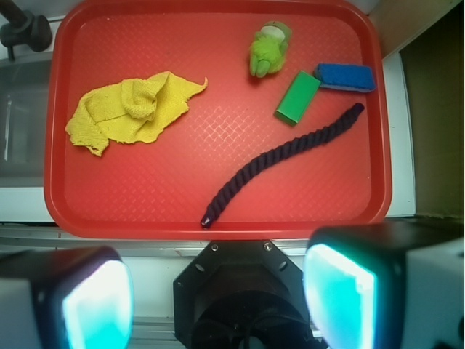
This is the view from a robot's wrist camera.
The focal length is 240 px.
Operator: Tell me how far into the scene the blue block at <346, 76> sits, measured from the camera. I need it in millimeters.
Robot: 275mm
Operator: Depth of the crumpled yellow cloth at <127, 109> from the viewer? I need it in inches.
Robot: 10.1in
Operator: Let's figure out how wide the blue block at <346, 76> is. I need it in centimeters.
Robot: 3.0cm
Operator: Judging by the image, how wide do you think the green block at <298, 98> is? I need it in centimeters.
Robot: 3.0cm
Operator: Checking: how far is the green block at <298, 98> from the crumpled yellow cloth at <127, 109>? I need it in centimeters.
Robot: 19.2cm
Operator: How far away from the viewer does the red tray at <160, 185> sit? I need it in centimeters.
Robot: 27.9cm
